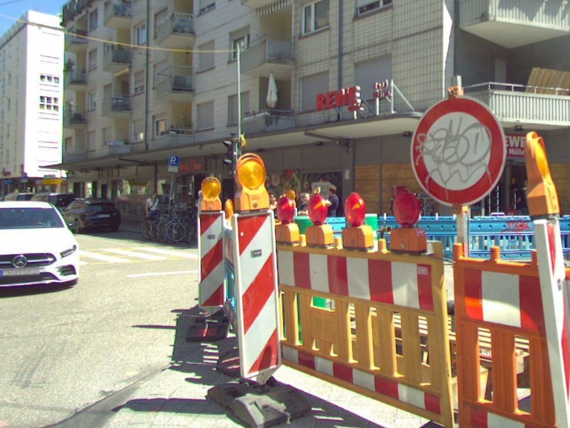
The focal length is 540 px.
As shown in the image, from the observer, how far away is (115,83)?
1365 inches

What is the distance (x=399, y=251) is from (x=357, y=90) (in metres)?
9.51

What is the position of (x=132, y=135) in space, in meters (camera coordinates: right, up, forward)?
(-8.59, 4.38, 31.71)

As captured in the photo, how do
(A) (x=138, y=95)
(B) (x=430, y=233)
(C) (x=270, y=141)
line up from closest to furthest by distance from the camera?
(B) (x=430, y=233) < (C) (x=270, y=141) < (A) (x=138, y=95)

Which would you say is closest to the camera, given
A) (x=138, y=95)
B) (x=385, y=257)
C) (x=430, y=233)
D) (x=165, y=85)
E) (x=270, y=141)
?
(x=385, y=257)

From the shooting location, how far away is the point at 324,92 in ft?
61.6

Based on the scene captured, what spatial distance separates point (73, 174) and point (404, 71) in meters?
30.6

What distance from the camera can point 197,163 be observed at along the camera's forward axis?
2624cm

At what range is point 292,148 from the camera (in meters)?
20.7

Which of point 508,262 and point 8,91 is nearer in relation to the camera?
point 508,262

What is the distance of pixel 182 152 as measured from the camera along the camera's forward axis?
24084 mm

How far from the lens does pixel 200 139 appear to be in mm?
25432

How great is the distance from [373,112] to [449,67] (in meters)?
2.85

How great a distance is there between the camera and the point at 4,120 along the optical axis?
5607cm

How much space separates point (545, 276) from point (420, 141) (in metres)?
6.21

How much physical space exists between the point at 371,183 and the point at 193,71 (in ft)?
41.7

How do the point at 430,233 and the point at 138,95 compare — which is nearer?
the point at 430,233

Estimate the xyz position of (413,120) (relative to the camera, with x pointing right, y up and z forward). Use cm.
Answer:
(341, 242, 1398)

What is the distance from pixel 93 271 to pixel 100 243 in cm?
1013

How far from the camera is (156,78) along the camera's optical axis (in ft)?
91.5

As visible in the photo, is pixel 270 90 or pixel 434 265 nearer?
pixel 434 265

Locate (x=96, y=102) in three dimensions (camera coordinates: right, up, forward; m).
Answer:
(-11.44, 6.65, 33.97)

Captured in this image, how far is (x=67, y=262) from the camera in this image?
9587 millimetres
